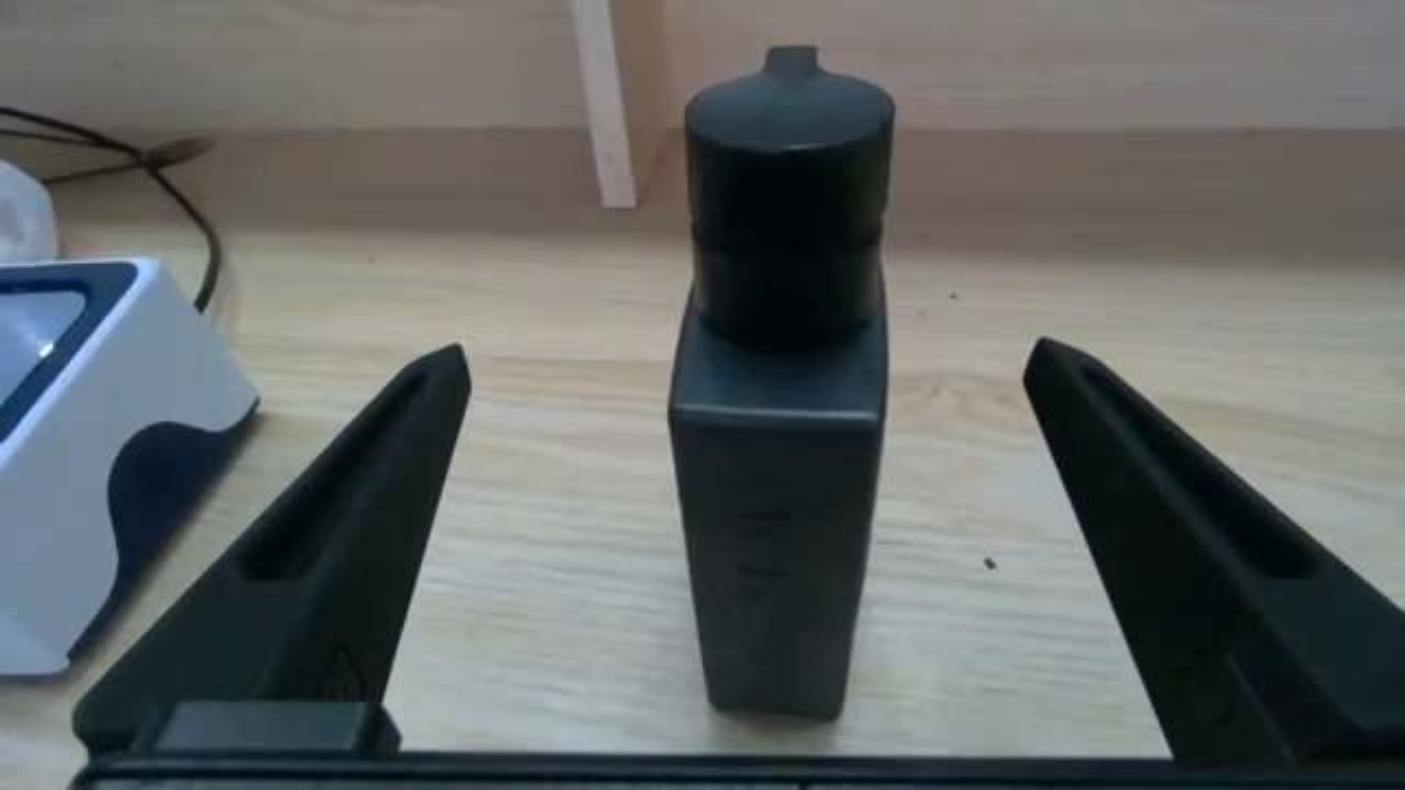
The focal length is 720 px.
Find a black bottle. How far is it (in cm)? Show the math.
Location: (778, 398)
Edges: (676, 374), (886, 386)
Span in the image = sqrt((886 - 676)^2 + (386 - 374)^2) = 210 px
Physical span ≈ 3.4 cm
Depth = focal length * physical span / span in the image = 720 * 3.4 / 210 = 11.7 cm
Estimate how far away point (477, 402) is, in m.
0.277
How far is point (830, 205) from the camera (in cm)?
10.3
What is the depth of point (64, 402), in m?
0.199
